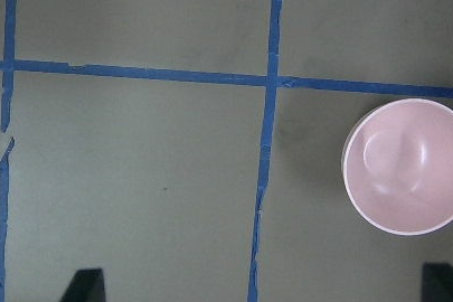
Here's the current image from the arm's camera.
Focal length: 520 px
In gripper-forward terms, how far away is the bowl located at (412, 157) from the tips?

roughly 33.5 centimetres

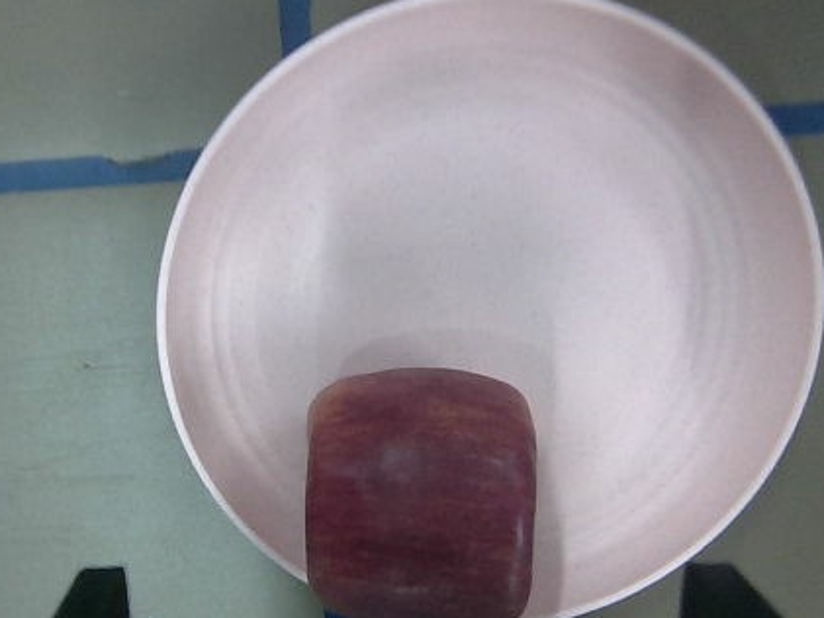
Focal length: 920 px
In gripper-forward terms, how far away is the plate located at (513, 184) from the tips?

roughly 14.3 centimetres

